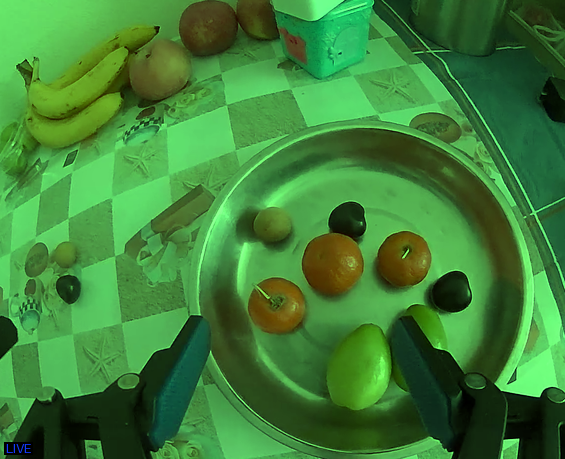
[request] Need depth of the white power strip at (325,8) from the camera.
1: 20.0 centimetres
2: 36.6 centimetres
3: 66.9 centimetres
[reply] 1
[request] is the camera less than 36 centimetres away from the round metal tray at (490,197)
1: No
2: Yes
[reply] 2
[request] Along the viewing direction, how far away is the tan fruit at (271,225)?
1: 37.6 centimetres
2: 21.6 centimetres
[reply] 2
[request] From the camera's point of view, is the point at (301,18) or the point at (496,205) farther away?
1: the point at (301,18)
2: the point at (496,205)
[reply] 1
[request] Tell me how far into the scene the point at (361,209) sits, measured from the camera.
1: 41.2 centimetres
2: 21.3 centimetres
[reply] 2
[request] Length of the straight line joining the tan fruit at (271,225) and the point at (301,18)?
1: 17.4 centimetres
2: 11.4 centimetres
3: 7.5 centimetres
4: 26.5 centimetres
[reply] 1
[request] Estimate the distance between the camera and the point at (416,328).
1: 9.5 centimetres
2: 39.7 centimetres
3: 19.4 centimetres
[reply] 1
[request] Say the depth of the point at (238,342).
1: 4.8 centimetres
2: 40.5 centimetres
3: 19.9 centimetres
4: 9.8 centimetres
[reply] 3
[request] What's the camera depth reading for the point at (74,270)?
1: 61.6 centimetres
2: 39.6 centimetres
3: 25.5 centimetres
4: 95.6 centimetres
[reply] 3
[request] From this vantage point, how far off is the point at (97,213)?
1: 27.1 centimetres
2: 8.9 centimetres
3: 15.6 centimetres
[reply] 1
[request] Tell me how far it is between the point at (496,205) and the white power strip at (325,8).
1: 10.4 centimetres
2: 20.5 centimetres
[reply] 2
